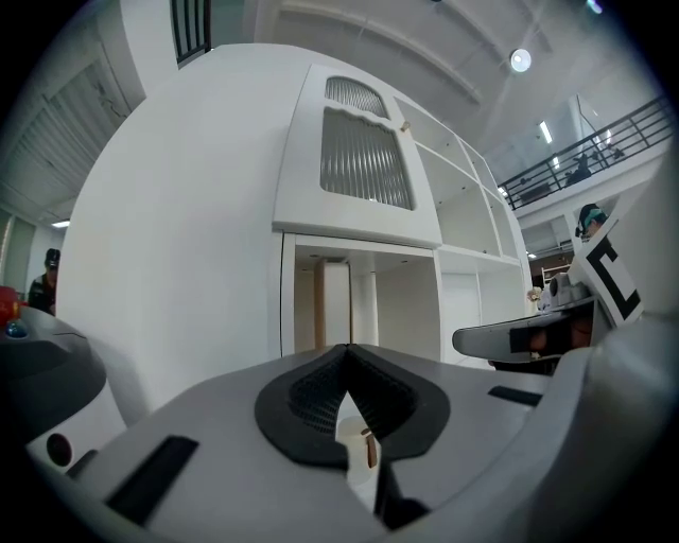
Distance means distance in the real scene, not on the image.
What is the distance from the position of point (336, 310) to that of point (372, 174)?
0.243m

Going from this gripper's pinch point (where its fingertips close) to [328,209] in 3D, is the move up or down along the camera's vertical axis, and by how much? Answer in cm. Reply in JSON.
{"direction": "up", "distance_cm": 13.5}

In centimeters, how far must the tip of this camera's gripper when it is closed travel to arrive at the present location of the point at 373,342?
39.0

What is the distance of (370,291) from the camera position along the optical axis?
18.88 inches

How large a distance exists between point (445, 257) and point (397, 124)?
1.205 ft

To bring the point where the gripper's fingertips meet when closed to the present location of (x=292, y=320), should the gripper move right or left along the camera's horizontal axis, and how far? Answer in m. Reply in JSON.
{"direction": "left", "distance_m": 0.067}

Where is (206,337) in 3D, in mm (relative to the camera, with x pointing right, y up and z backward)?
(-322, -163, -298)

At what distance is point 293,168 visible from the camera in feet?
0.664

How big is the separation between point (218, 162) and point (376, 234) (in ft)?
1.800

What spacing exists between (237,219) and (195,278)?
184 millimetres

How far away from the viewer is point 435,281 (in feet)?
0.911

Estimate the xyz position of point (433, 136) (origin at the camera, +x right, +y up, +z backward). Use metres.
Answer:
(0.439, 0.639, -0.569)

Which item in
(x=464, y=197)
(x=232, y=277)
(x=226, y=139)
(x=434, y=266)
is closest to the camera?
(x=434, y=266)

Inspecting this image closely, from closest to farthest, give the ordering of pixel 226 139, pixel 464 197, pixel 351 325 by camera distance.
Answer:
pixel 351 325 → pixel 226 139 → pixel 464 197

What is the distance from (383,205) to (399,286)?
213mm

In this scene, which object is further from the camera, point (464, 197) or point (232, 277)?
point (464, 197)

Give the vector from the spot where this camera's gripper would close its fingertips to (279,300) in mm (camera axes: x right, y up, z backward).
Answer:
(-82, 16, -72)

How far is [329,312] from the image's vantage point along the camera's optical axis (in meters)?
0.240

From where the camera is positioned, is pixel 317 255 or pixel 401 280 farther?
pixel 401 280

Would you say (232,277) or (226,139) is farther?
(226,139)

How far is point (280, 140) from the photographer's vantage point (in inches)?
17.27

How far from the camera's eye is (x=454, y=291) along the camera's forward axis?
651mm

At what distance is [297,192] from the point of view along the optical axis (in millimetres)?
198

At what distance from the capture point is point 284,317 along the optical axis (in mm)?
180

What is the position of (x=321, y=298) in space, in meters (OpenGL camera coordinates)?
(-0.030, -0.045, -0.244)

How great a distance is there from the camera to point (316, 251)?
0.234m

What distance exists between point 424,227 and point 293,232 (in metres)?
0.225
